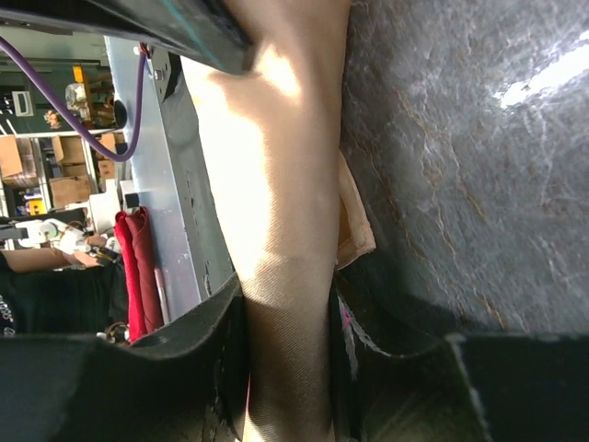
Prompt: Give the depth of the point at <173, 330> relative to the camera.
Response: Looks like 8.2 centimeters.

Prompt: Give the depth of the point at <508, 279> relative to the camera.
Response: Looks like 8.4 centimeters.

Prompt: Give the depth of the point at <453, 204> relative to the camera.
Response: Looks like 9.3 centimeters.

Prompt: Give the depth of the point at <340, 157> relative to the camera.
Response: Looks like 12.9 centimeters.

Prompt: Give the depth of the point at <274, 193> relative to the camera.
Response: Looks like 10.2 centimeters.

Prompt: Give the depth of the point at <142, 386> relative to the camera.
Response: Looks like 4.5 centimeters.

